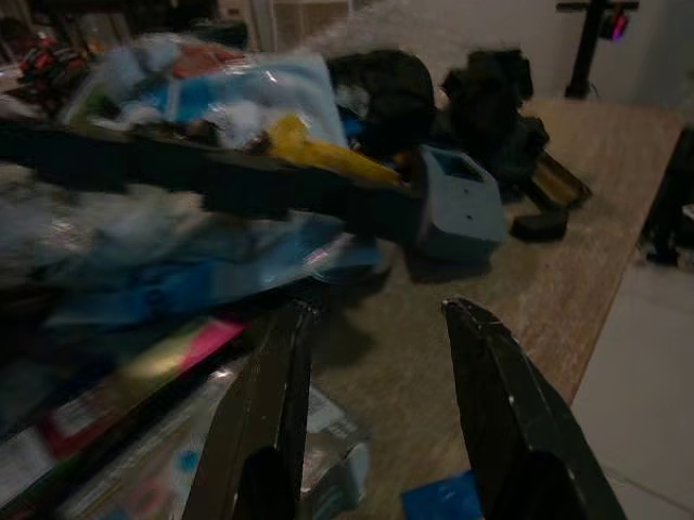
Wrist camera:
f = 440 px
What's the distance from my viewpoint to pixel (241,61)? 287 mm
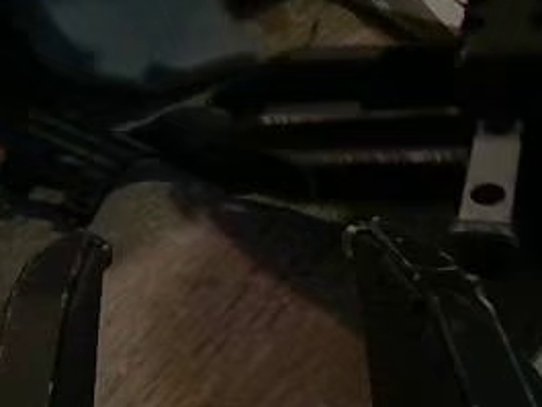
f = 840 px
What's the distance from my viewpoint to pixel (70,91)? 235 mm
